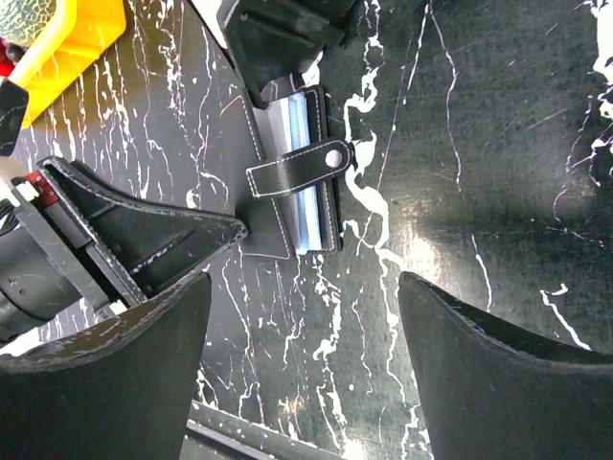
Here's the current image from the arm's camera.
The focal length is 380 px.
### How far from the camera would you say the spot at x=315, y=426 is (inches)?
10.6 in

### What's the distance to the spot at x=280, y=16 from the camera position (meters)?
0.174 m

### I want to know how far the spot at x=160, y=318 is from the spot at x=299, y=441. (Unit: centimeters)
23.1 cm

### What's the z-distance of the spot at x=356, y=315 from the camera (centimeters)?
23.5 cm

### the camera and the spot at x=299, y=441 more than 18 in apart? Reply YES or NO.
NO

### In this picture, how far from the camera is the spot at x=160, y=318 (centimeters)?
9.8 cm

